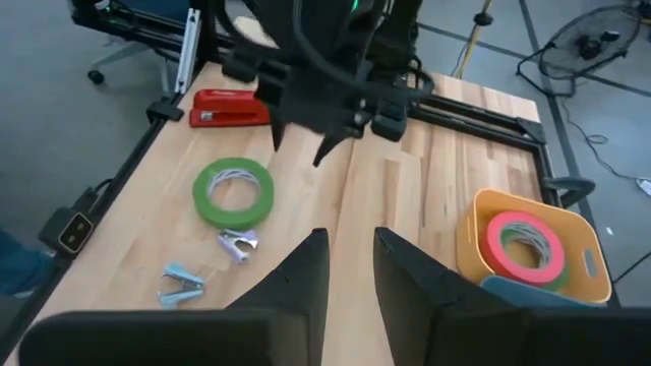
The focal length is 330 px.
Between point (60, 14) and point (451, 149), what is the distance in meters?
2.386

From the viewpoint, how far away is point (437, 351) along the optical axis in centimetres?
6.2

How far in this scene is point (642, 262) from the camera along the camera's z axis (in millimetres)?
1696

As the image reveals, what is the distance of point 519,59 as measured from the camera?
8.536 feet

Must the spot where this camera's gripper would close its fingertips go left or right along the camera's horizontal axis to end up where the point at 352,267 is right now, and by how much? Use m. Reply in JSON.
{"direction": "right", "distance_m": 0.034}

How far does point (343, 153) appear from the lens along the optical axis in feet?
2.024

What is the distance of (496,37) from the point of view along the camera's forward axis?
107.94 inches

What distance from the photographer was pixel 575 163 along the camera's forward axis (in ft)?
6.698

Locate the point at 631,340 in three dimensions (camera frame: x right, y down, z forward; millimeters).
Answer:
(33, 17, 36)

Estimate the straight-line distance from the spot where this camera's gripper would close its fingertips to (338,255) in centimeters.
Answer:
40.6

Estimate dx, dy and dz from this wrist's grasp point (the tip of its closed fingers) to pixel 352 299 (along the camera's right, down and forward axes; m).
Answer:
(0.032, 0.145, 0.363)

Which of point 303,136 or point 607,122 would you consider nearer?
point 303,136

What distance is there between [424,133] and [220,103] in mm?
408

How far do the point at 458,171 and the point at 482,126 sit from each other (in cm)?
14.4

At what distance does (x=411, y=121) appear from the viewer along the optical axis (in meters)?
0.698

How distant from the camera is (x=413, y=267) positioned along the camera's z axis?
7.6 centimetres

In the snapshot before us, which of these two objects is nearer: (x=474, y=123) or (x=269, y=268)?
(x=269, y=268)

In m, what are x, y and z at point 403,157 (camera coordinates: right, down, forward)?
(0.156, -0.055, 0.639)

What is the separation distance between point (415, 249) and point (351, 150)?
543mm

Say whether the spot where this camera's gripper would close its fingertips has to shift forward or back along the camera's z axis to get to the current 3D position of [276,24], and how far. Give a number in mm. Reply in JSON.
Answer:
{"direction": "forward", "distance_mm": 109}

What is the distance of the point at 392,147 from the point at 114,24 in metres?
0.624

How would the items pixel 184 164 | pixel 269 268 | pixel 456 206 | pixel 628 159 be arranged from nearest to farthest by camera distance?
pixel 269 268
pixel 184 164
pixel 456 206
pixel 628 159

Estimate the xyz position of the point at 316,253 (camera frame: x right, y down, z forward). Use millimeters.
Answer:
(-1, 17, 82)

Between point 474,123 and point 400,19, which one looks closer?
point 400,19

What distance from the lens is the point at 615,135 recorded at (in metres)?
2.270

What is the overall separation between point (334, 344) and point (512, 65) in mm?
2794

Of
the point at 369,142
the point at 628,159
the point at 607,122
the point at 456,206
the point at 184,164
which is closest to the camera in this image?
the point at 184,164
